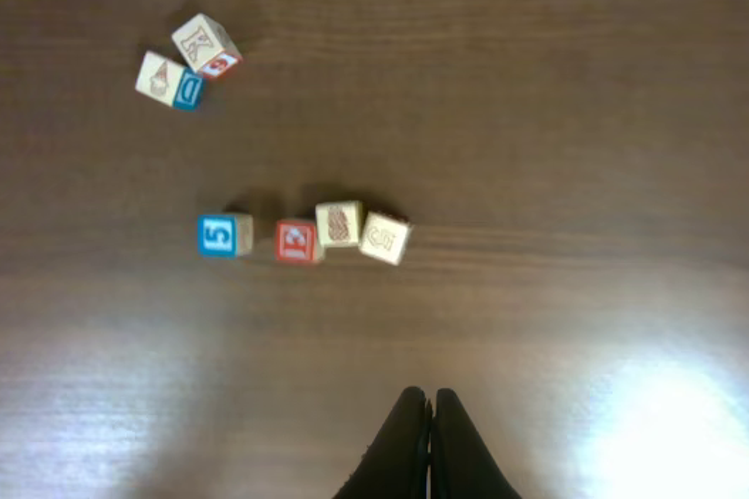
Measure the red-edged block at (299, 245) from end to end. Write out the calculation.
Physical span ≈ 3.1 cm
Endpoints: (299, 221), (299, 262)
Span in the image = 262 - 221 = 41 px
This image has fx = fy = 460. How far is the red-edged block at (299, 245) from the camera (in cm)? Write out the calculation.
Depth = focal length · physical span / span in the image = 460 · 3.1 / 41 = 34.8 cm
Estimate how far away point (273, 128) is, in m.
0.366
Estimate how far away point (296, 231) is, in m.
0.347
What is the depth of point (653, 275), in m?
0.364
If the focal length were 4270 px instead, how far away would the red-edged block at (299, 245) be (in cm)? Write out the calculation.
Depth = focal length · physical span / span in the image = 4270 · 3.1 / 41 = 322.9 cm
